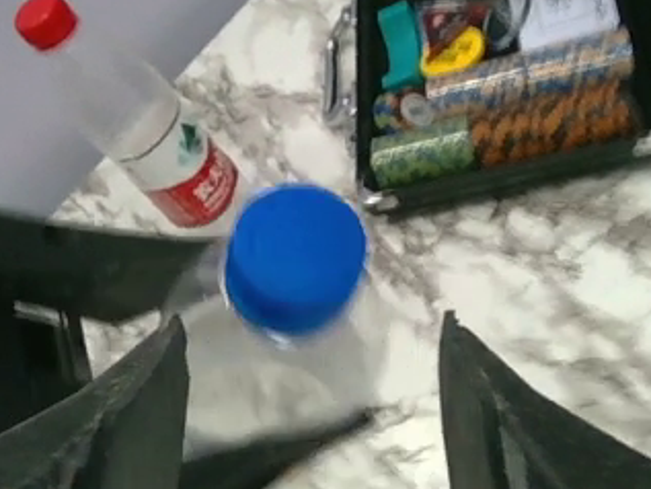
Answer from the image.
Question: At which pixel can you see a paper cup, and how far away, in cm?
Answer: I don't see any paper cup in this image.

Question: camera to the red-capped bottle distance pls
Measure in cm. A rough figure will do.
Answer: roughly 49 cm

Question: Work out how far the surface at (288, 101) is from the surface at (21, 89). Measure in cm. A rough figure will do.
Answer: roughly 23 cm

